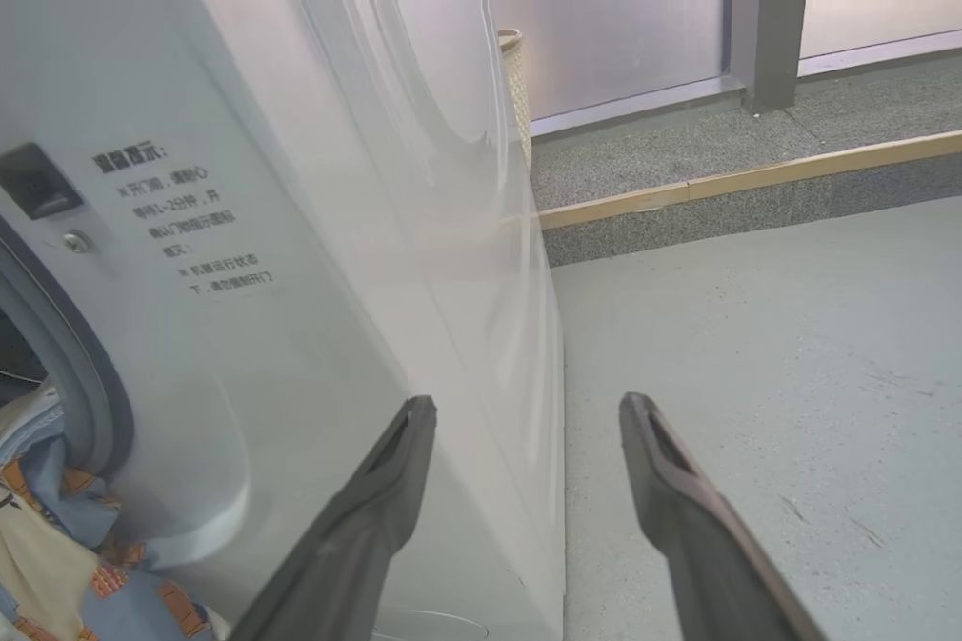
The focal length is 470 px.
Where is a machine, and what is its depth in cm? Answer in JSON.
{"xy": [301, 334], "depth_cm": 15.5}
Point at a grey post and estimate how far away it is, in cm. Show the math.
Pixel: (768, 48)
Endpoints: (728, 57), (799, 57)
Span in pixels = 799 − 728 = 71 px
Physical span ≈ 11.8 cm
Distance = focal length × physical span ÷ span in pixels = 470 × 11.8 ÷ 71 = 78.1 cm
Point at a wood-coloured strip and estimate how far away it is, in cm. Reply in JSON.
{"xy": [825, 162], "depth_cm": 68.1}
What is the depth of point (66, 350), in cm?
18.3
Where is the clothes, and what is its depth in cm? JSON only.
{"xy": [35, 533], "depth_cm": 23.2}
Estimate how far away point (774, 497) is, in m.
0.453
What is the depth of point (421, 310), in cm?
19.2
